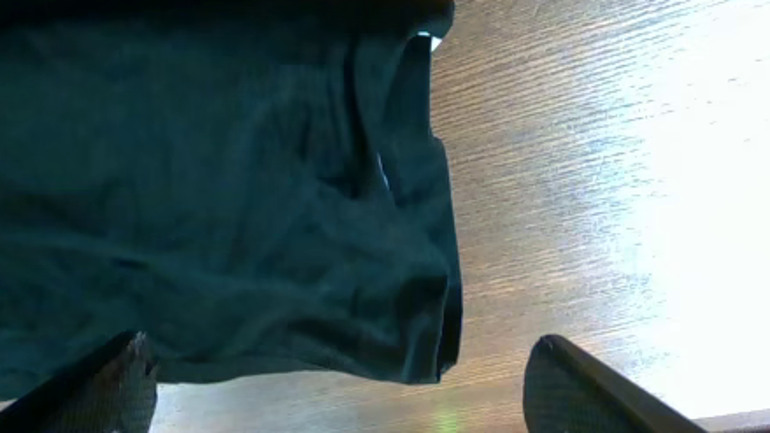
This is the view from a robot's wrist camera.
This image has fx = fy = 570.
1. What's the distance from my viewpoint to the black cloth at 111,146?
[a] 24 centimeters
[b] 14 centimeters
[a]
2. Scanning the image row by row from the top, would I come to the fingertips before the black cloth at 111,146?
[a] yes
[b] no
[b]
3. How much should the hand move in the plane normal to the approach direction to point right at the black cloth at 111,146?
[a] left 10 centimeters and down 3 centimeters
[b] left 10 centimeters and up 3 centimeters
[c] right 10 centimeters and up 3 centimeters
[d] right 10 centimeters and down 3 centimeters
[a]
